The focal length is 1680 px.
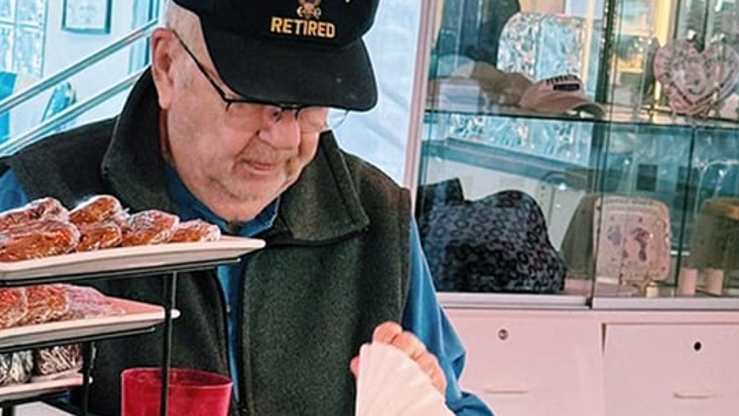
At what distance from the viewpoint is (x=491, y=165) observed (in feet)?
14.0

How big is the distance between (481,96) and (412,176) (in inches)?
12.5

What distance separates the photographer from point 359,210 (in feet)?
7.56

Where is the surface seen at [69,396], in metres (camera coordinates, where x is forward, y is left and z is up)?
(1.74, 0.31, -0.20)

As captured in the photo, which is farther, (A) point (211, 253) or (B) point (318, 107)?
(B) point (318, 107)

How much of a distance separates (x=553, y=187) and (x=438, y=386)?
8.26 ft

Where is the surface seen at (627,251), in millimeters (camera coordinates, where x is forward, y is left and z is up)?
(4374, -668, -114)

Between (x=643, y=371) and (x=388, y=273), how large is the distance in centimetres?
210

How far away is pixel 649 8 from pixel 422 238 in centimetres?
84

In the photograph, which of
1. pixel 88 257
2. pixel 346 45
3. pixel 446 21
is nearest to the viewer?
pixel 88 257

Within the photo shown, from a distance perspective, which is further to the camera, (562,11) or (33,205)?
(562,11)

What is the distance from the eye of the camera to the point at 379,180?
7.74ft

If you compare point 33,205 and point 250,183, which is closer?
point 33,205

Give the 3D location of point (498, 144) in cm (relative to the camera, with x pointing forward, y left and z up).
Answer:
(428, -33, 16)

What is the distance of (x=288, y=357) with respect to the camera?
2.22 meters

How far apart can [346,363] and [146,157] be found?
38cm

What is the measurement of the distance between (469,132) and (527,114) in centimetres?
17

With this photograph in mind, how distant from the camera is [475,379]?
13.2ft

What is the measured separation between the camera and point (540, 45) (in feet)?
13.9

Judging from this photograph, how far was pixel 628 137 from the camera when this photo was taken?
14.4 feet

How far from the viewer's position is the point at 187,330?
2159mm

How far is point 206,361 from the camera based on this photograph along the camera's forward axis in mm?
2147

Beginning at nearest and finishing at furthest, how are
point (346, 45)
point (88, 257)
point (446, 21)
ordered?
point (88, 257) → point (346, 45) → point (446, 21)
